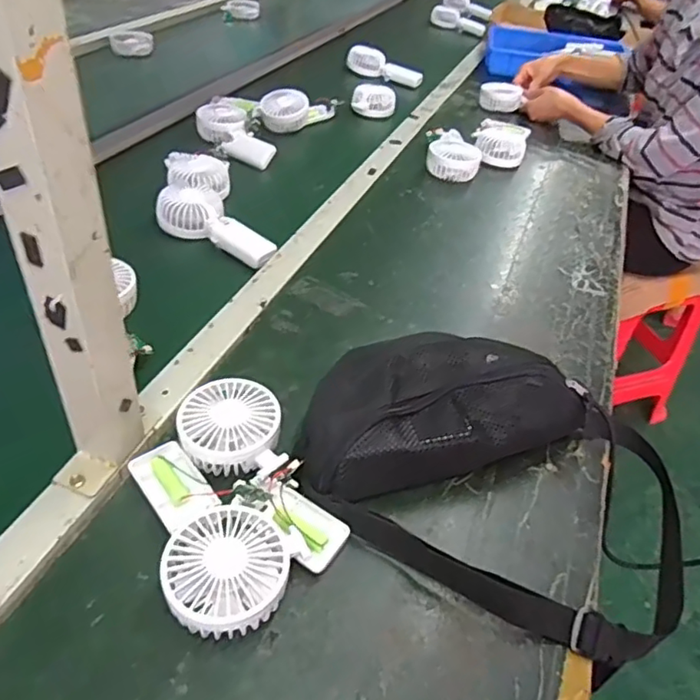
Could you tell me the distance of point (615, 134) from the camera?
1110mm

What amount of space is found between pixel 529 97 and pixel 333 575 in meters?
1.11

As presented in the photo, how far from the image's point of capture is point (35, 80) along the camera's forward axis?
29.9cm

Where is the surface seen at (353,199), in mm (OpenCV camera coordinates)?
(5, -223, 866)

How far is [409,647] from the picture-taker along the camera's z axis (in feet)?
1.38

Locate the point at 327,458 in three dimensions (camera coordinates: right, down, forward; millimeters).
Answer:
(-19, 90, 485)

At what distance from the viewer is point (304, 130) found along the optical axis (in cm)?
111.5

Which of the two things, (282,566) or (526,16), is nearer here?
(282,566)

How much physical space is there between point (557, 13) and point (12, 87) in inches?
64.44

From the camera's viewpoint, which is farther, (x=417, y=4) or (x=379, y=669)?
(x=417, y=4)

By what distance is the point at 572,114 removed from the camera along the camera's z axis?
46.32 inches

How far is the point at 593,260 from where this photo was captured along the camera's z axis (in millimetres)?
830

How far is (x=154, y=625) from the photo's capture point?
0.41 meters

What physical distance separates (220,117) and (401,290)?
0.50 m

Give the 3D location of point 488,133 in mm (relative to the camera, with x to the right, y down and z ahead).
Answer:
(252, -394, 1059)

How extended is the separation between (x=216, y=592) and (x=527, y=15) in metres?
2.04

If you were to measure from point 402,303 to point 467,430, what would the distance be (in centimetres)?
24.5

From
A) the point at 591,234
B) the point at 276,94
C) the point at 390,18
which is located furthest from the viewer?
the point at 390,18

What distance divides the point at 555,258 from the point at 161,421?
584 millimetres

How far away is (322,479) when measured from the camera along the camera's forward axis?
1.573 feet

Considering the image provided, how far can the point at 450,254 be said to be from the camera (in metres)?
0.81

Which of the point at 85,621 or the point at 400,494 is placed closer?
the point at 85,621

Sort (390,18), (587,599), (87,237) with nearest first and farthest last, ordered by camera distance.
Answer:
(87,237)
(587,599)
(390,18)
